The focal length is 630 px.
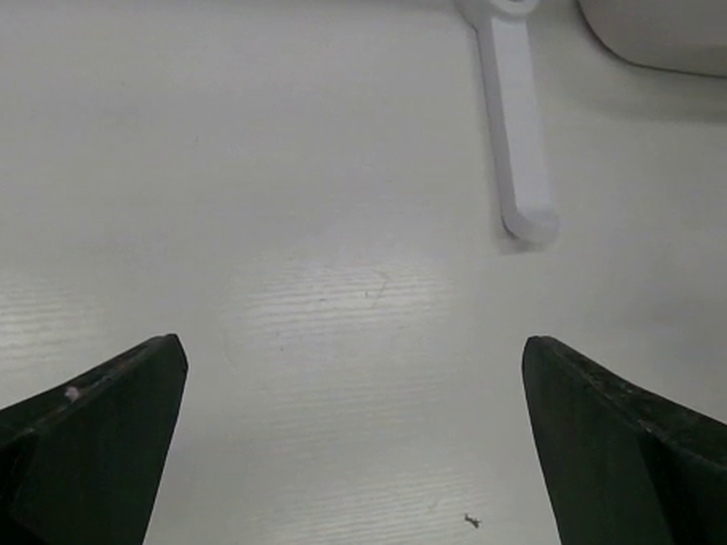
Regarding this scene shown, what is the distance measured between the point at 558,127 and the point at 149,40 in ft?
0.94

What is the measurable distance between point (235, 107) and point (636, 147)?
1.037ft

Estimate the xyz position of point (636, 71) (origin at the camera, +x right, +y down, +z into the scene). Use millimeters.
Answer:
(224, -165, 505)

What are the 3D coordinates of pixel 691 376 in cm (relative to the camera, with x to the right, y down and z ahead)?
(25.0, 7.9, 46.7)

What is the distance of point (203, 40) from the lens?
1.192 ft

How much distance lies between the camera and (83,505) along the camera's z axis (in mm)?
102

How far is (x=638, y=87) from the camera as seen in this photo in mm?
503

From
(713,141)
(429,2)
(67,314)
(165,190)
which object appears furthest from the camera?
(713,141)

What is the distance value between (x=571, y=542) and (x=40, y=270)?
28.0 centimetres

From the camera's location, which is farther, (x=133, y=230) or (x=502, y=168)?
(x=502, y=168)

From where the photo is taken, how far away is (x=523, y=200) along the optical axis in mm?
411

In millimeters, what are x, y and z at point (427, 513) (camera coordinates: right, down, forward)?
(38, 141, 363)

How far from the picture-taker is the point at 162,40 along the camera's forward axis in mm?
353

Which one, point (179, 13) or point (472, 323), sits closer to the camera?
point (179, 13)

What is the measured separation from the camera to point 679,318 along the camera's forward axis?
473mm

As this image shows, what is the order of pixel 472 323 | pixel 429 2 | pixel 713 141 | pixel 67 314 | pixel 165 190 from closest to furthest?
pixel 67 314 → pixel 165 190 → pixel 472 323 → pixel 429 2 → pixel 713 141

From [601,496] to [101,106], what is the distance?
31.8cm

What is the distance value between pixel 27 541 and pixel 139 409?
0.04m

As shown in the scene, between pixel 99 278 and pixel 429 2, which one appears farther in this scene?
pixel 429 2

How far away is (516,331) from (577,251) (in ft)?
0.27

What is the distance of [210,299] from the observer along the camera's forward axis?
33.7 cm

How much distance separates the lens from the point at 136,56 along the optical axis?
346 mm

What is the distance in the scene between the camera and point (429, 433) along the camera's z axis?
0.37 metres
